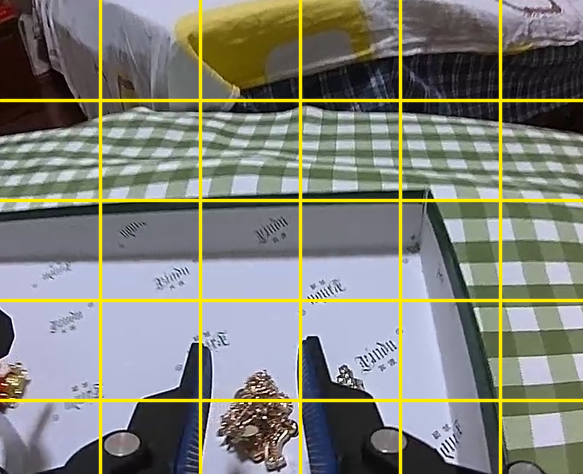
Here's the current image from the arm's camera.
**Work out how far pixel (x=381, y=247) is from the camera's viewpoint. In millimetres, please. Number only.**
228

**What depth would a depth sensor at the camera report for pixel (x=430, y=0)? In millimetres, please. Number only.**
519

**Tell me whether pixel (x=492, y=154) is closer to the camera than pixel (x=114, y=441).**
No

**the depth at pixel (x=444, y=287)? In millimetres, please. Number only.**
183

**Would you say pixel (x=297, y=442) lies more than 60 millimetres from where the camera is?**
Yes

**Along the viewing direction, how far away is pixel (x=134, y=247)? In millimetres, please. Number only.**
236

